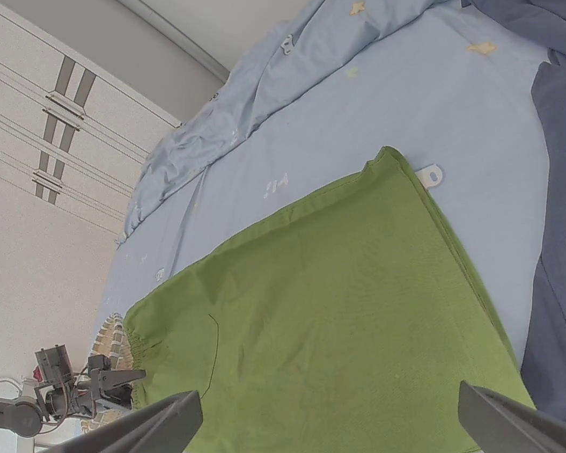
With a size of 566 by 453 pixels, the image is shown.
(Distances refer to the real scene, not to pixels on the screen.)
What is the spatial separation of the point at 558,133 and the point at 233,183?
0.510 m

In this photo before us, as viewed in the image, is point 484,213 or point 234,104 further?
point 234,104

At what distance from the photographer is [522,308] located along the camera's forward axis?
0.448ft

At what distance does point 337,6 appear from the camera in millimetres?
483

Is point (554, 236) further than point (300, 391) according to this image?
No

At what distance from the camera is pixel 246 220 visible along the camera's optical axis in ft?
1.451

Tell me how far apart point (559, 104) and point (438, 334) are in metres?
0.219

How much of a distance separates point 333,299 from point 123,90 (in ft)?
4.605

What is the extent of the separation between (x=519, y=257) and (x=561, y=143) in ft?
0.333

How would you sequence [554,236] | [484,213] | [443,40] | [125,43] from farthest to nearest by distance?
[125,43]
[443,40]
[484,213]
[554,236]

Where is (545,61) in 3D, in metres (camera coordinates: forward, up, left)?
(0.173, 0.168, -0.239)

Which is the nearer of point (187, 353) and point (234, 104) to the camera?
point (187, 353)

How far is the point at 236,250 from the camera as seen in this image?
1.201ft

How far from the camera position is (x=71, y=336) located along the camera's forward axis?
250.2 centimetres

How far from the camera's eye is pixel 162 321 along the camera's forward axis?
16.32 inches

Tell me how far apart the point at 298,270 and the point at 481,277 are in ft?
0.588

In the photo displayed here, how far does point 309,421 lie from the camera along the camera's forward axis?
0.192 m

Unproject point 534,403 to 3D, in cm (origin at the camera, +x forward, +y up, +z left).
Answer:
(9.9, -9.9, -14.2)

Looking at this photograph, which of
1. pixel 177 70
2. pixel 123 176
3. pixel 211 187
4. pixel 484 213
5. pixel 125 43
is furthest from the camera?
pixel 123 176

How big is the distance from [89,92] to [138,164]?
52.1 cm

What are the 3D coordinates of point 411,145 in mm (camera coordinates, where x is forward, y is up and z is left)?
(271, 89, -133)

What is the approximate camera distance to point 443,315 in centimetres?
17.0

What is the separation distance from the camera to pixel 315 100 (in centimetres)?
47.8
